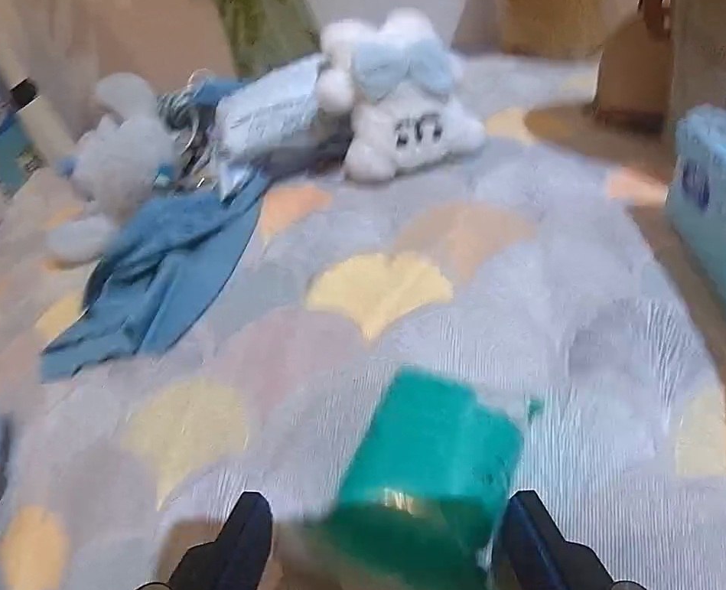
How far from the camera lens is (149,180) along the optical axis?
0.831ft

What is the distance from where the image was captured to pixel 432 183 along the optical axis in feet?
0.74

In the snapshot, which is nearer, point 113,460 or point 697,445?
point 697,445

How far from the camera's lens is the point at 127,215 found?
0.868 feet

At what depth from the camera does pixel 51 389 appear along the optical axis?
0.20 metres

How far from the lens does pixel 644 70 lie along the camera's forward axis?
0.20 meters

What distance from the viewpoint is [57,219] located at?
0.37 m

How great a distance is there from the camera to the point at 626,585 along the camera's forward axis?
6.3cm

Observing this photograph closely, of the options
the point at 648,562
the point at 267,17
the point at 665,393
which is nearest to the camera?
the point at 648,562

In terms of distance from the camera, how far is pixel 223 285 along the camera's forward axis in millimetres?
210

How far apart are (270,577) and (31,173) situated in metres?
0.64

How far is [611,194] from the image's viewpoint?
0.19 meters

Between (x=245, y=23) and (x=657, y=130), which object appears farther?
(x=245, y=23)

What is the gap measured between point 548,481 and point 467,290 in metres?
0.08

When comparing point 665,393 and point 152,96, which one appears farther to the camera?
point 152,96

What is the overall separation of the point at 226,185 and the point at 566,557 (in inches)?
9.01

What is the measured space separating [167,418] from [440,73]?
198mm

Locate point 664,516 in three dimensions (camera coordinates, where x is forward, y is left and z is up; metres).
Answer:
(0.095, -0.079, -0.055)

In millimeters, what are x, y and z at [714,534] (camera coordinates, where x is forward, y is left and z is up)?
(86, -93, -58)

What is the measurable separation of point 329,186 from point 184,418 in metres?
0.14

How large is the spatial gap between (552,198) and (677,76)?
91 millimetres

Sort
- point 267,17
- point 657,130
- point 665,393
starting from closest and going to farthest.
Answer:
1. point 665,393
2. point 657,130
3. point 267,17

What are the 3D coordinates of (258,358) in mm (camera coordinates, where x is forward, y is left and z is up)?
(172, 39, -23)
